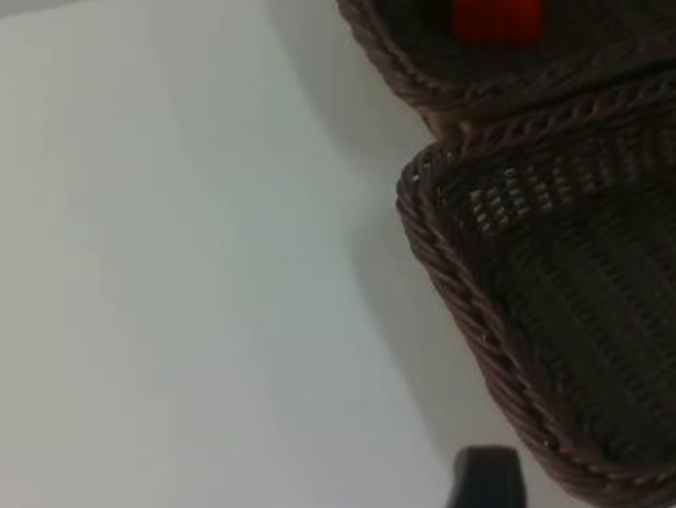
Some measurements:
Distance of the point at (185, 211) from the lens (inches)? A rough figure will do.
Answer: approx. 23 in
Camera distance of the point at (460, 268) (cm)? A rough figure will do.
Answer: approx. 46 cm
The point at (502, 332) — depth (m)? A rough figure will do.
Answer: approx. 0.44 m
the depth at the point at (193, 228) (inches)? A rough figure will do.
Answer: approx. 22 in
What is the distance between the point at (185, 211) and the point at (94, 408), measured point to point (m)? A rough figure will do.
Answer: approx. 0.12 m
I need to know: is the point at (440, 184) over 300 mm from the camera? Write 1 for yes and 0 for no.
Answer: 1
